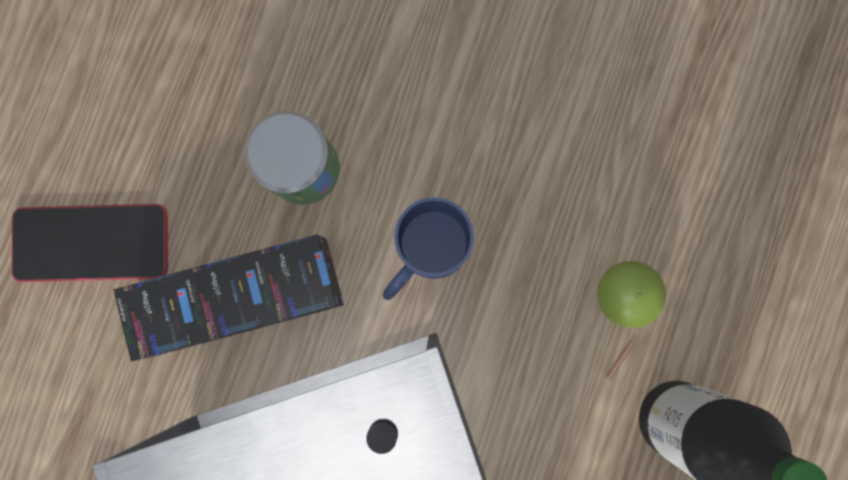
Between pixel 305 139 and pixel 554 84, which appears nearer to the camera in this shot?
pixel 305 139

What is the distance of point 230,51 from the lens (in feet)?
2.94

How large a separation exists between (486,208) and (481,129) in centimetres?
8.0

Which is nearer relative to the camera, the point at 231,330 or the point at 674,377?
the point at 231,330

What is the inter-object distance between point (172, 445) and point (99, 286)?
31.4cm

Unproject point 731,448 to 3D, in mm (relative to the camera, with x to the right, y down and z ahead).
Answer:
(226, 153, 645)

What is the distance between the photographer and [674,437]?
735 millimetres

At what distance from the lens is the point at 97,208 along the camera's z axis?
2.881 ft

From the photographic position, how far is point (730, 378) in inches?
34.14

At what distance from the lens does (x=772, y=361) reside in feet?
2.85

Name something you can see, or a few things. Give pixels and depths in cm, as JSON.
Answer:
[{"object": "can", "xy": [292, 157], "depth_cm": 77.6}]

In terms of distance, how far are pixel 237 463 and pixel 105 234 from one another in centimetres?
35.6

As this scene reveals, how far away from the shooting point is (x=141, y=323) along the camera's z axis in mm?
809

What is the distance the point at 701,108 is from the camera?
0.88 metres

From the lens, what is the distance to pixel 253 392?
34.36 inches

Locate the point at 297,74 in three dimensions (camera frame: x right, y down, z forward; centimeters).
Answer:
(-12.9, -16.9, 89.2)

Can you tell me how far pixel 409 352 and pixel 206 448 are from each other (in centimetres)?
28.3

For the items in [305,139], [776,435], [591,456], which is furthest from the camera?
[591,456]
